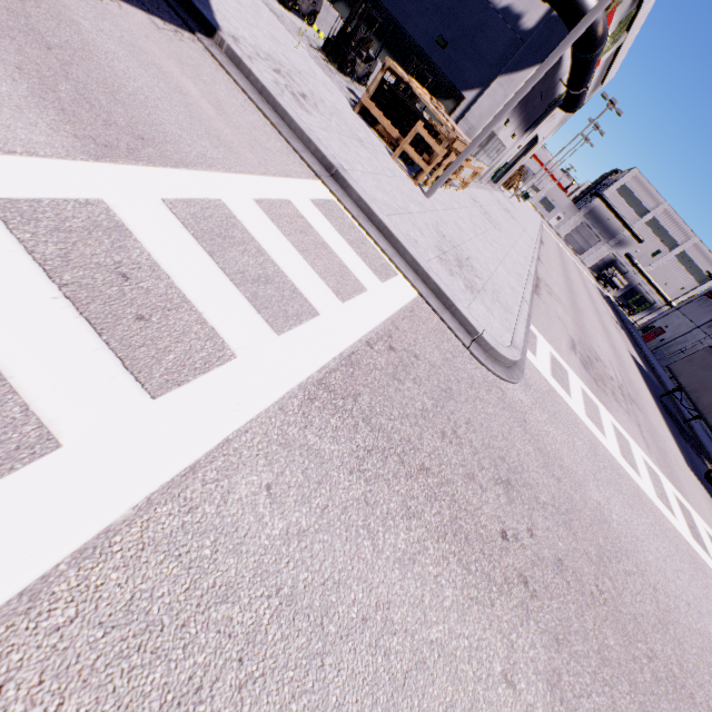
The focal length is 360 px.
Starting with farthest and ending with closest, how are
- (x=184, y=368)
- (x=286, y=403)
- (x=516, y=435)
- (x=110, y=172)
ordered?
(x=516, y=435)
(x=110, y=172)
(x=286, y=403)
(x=184, y=368)

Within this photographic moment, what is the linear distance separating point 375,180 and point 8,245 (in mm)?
7171

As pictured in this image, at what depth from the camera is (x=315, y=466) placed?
3.04m

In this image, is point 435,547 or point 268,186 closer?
point 435,547

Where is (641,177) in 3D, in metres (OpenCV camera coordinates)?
(50.47, -31.58, 62.97)

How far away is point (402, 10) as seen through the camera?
15.0 m

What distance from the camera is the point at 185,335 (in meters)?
2.95

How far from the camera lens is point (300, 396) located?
338 cm

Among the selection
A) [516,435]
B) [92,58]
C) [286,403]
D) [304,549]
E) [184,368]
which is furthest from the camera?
[516,435]

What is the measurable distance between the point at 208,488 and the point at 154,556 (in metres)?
0.48

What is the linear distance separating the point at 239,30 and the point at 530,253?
17.1 meters

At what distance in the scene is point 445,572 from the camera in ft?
10.8

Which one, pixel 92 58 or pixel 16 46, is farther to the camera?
pixel 92 58

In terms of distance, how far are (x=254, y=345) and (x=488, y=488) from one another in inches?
134

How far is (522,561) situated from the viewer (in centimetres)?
414

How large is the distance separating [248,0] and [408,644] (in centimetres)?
1501

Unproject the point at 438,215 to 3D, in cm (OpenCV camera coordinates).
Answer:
(242, -411, 1039)

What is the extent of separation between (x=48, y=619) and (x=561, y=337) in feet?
48.7

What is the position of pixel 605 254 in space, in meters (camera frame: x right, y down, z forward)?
(48.54, -19.78, 69.19)

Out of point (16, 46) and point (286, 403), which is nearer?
point (286, 403)

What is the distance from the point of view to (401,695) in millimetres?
2434

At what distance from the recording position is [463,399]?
546 cm

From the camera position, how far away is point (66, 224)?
9.27 feet
